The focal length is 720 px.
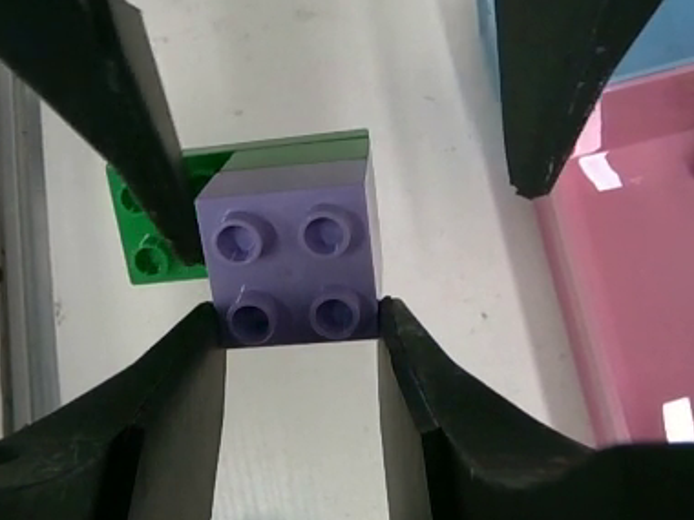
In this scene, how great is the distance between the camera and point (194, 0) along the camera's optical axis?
39.6cm

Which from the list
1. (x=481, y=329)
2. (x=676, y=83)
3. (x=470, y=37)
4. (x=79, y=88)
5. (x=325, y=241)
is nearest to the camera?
(x=79, y=88)

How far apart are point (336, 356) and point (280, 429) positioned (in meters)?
0.043

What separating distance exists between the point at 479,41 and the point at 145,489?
12.58 inches

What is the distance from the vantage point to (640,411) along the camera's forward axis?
1.010 feet

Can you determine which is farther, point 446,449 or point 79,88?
point 79,88

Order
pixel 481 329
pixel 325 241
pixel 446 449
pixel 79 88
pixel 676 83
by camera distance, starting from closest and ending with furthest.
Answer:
pixel 446 449, pixel 79 88, pixel 325 241, pixel 676 83, pixel 481 329

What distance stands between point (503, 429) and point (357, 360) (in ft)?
0.846

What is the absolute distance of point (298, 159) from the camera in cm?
15.4

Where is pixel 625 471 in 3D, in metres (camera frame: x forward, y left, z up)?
(0.035, -0.013, -0.010)

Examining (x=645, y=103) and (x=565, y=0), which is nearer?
(x=565, y=0)

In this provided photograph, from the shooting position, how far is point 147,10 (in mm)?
402

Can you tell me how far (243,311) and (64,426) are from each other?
0.184 feet

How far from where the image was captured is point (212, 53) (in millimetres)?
387

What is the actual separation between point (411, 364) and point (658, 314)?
24.0 cm

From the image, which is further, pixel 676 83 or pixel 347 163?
pixel 676 83

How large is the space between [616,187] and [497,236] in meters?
0.057

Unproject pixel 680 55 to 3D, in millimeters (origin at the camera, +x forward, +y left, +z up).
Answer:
(333, -155, 95)

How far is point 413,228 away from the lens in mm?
345

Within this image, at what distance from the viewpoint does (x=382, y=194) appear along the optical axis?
35.2 cm

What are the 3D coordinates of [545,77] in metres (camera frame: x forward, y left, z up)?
(0.148, -0.041, 0.038)

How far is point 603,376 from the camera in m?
0.246

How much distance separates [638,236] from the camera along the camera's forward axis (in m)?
0.321
